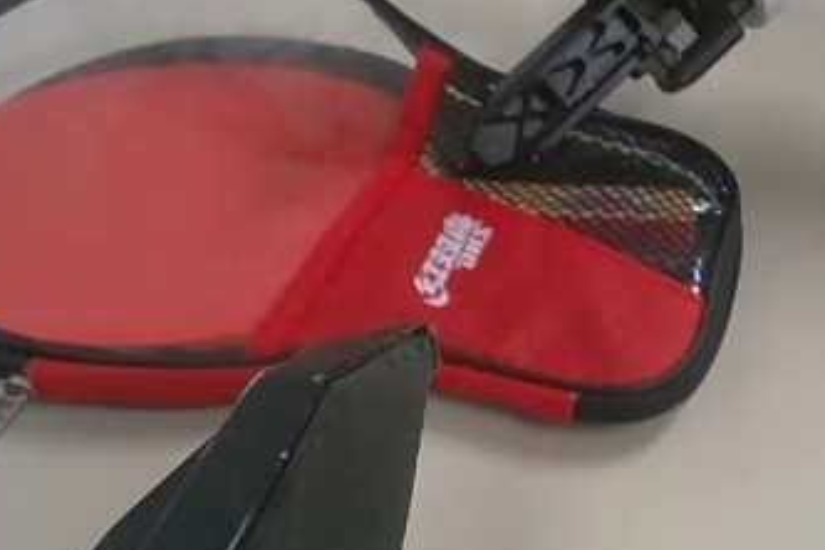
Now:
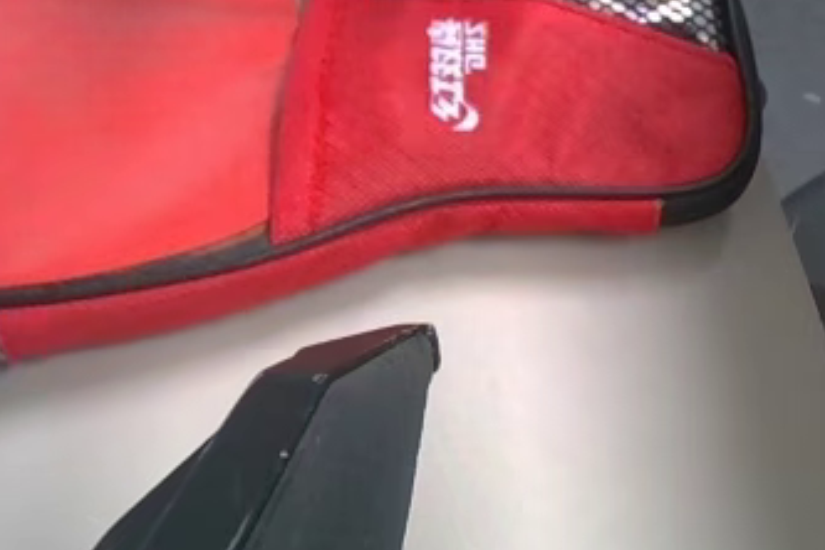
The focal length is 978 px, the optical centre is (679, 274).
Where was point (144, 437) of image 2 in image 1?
out of view
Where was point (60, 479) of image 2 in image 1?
out of view
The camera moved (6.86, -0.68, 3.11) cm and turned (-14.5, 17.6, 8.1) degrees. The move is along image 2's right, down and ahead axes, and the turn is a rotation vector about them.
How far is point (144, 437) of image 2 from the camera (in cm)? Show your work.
In image 1: out of view, so can't triangulate
Depth ≈ 21.3 cm
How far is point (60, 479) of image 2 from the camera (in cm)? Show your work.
In image 1: out of view, so can't triangulate
Depth ≈ 20.6 cm
